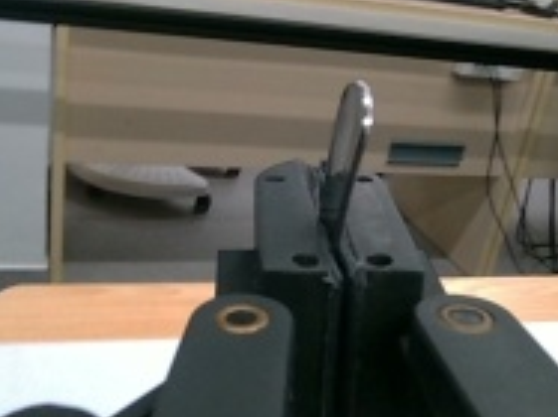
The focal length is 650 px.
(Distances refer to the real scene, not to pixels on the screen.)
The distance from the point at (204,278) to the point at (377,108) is 0.60 metres.
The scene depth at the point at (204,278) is 1.64 metres.
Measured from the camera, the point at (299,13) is 1.28 metres away.
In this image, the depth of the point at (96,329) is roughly 0.41 metres.
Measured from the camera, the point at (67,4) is 0.93 metres away.
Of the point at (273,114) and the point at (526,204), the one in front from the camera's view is the point at (273,114).
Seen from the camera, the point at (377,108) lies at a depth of 1.55 metres.
